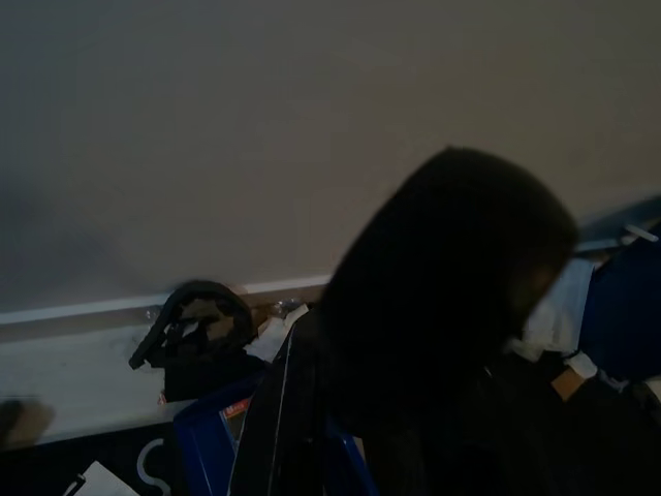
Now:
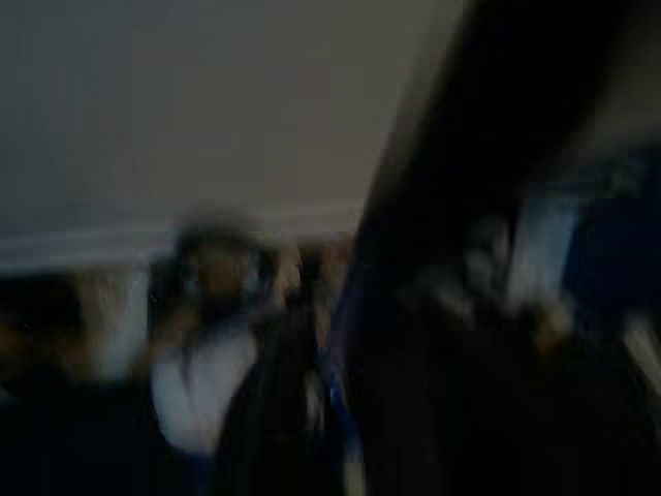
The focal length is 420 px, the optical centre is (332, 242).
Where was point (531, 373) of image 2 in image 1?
on the gripper
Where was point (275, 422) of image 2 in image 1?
on the gripper
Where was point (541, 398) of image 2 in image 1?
on the gripper
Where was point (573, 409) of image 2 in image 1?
on the gripper
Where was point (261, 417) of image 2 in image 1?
on the gripper
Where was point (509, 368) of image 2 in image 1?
on the gripper
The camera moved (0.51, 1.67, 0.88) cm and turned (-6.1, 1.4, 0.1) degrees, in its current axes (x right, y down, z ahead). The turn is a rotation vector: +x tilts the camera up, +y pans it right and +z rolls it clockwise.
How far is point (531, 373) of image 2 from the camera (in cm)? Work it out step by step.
In image 1: it moves with the camera, so can't triangulate
Depth ≈ 6.6 cm
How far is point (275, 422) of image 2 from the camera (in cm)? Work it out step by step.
In image 1: it moves with the camera, so can't triangulate
Depth ≈ 7.3 cm
